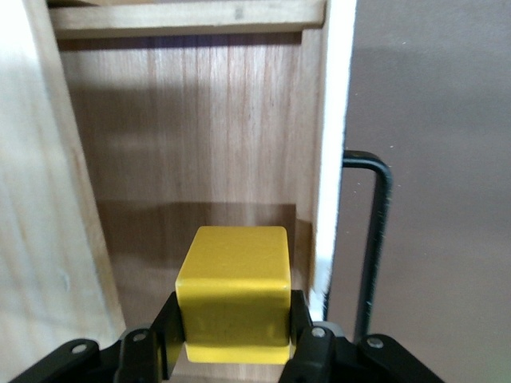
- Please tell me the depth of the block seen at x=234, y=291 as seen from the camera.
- Maybe 12.7 cm.
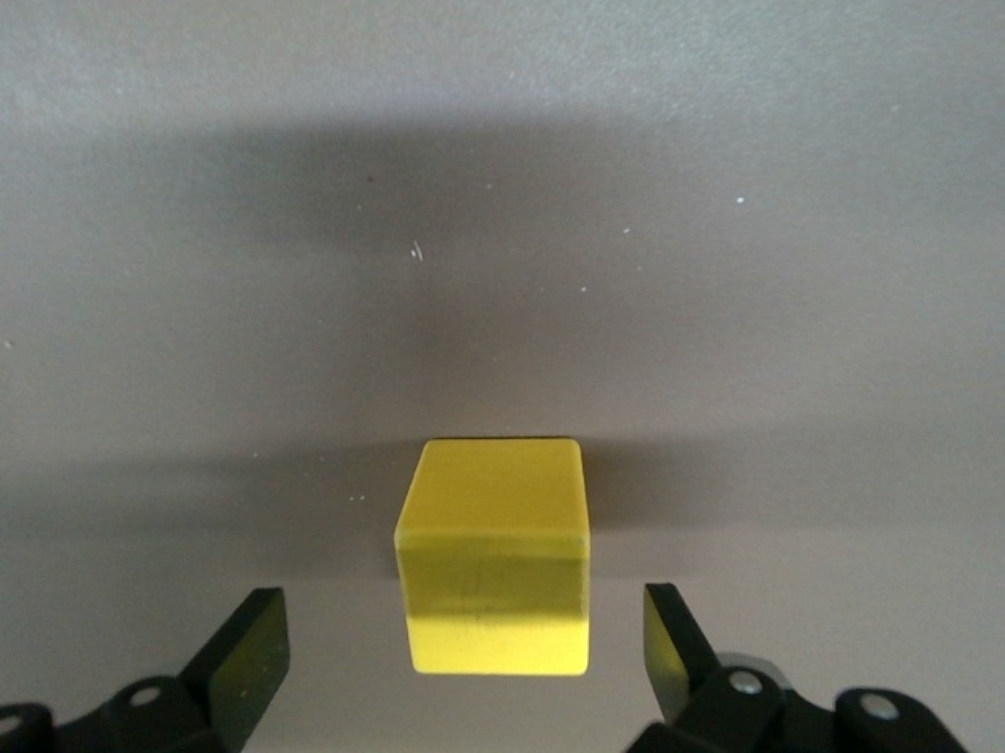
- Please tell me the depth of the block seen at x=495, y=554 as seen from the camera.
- Maybe 14.9 cm.
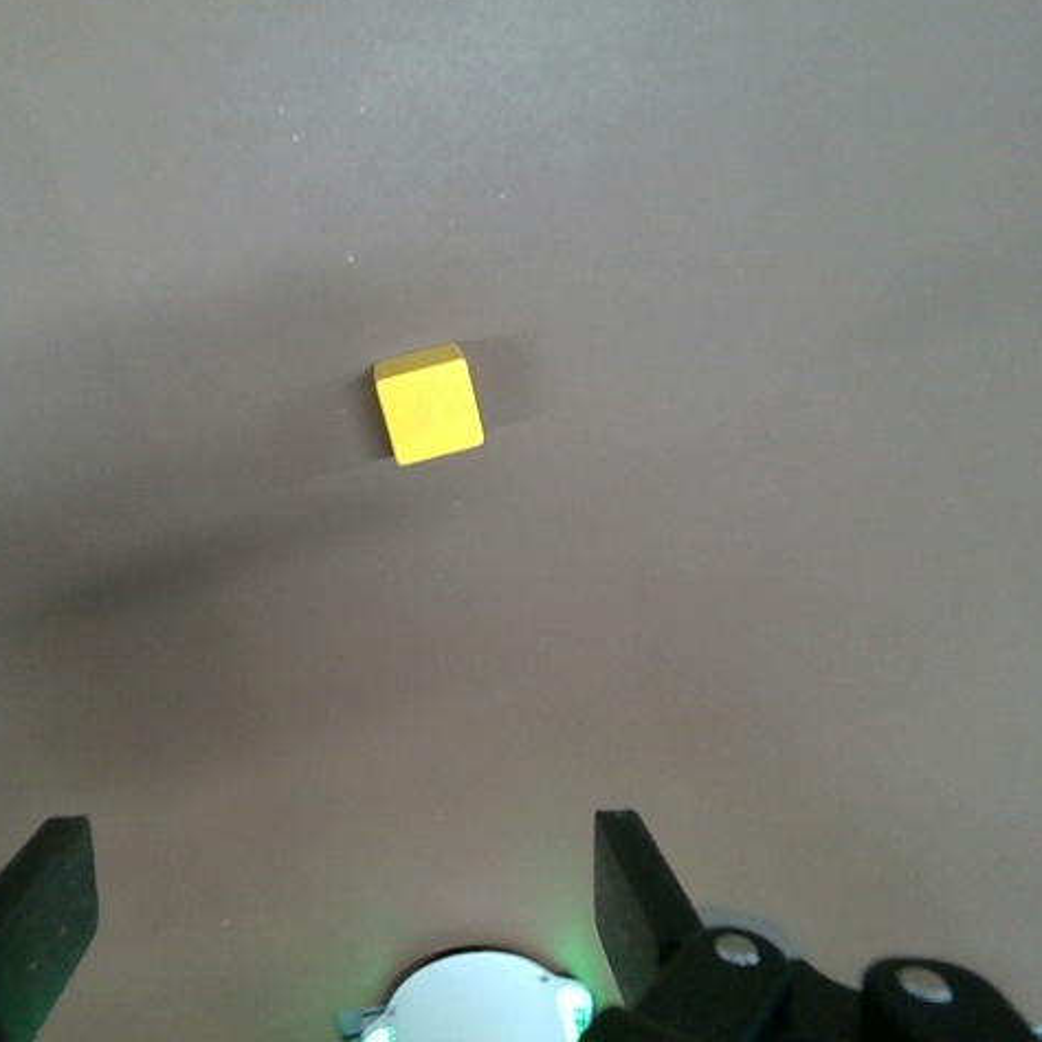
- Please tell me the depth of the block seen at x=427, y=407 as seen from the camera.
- Maybe 46.8 cm.
